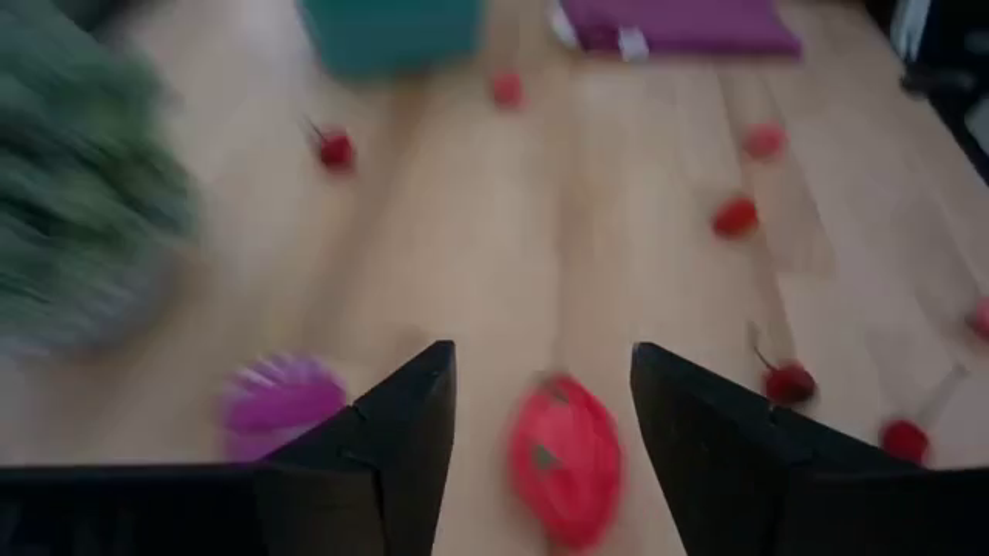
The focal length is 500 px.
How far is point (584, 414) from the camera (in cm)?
20.7
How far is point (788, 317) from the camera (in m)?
0.297
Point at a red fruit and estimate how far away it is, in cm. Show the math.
Pixel: (564, 456)
Endpoints: (519, 499), (615, 429)
Size in pixels = √((615 - 519)² + (499 - 429)²) = 119 px
True size ≈ 4.9 cm
Depth = focal length · true size / size in pixels = 500 · 4.9 / 119 = 20.6 cm
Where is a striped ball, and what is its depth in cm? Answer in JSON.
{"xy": [280, 406], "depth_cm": 19.6}
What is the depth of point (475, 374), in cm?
25.7
